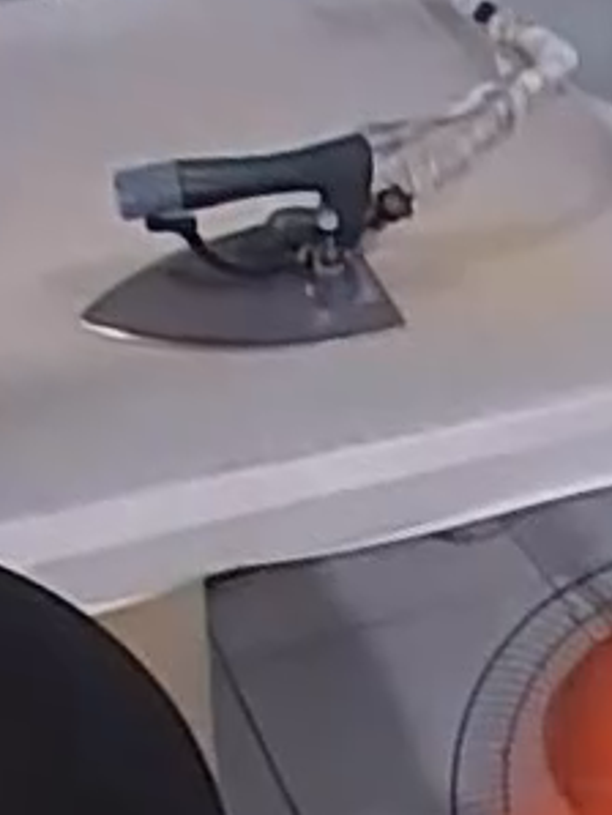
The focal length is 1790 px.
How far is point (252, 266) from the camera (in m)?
1.125
